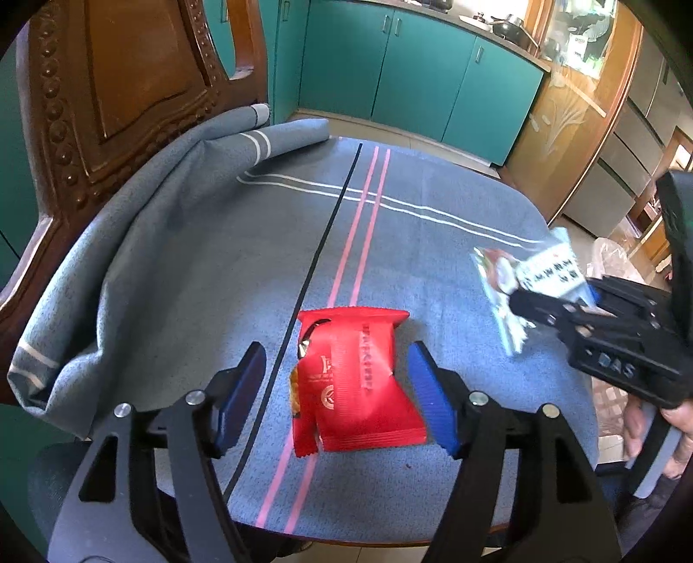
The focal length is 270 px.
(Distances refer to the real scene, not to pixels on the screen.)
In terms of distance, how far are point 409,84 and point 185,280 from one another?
4.738 ft

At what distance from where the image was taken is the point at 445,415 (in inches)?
2.81

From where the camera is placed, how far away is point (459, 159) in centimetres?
130.2

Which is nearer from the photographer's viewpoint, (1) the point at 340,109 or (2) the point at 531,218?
(2) the point at 531,218

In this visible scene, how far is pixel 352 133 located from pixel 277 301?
134.0cm

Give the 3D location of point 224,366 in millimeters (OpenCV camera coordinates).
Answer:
(-65, 52, 142)

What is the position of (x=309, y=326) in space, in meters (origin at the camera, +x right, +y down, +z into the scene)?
(-0.014, 0.026, 0.142)

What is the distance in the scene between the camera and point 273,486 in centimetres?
10.3

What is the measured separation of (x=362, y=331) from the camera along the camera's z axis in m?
0.13

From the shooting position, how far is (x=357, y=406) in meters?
0.12

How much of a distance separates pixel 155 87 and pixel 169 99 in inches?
0.76

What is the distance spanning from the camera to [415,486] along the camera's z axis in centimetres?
10.9

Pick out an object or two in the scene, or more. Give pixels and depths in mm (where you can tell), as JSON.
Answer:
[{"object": "carved wooden chair", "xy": [108, 87]}, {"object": "red snack wrapper", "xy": [347, 377], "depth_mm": 126}, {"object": "clear wrapper", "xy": [533, 277]}]

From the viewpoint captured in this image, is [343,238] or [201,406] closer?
[201,406]

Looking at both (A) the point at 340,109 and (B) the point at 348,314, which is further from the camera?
(A) the point at 340,109

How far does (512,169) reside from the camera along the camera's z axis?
119.5 centimetres

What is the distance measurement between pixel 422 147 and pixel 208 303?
1458mm

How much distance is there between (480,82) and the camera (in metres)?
0.94
